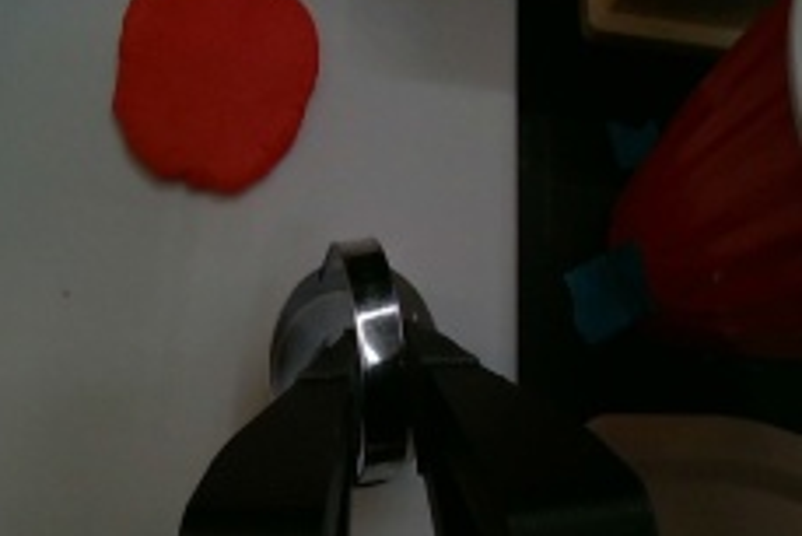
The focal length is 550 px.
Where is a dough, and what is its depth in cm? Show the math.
Pixel: (215, 68)
Endpoints: (122, 46), (306, 102)
Apparent span = sqrt((306 - 122)**2 + (102 - 46)**2) = 192 px
True span ~ 7.7 cm
Distance from the camera = focal length * true span / apparent span = 550 * 7.7 / 192 = 22.1 cm
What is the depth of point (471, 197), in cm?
23.6
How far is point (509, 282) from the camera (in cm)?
23.0
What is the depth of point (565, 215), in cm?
24.0
